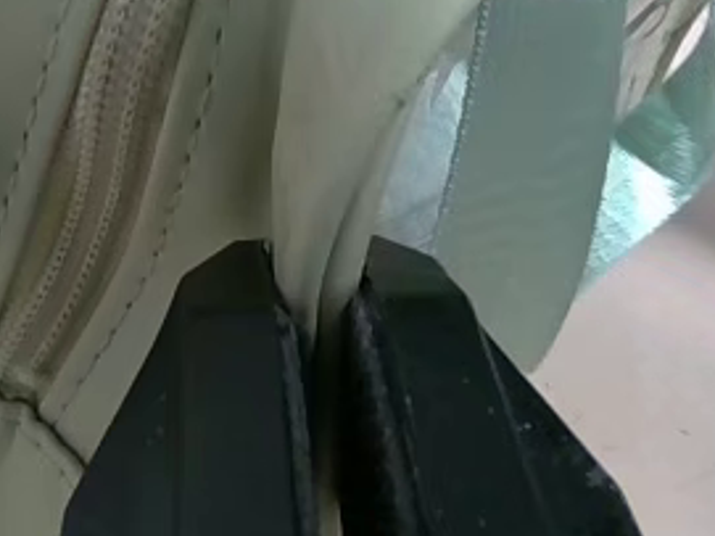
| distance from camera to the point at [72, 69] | 96 millimeters. |
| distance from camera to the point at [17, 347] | 108 millimeters. |
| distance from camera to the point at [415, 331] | 75 millimeters. |
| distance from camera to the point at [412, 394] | 70 millimeters. |
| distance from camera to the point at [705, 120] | 238 millimeters. |
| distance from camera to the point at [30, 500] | 112 millimeters. |
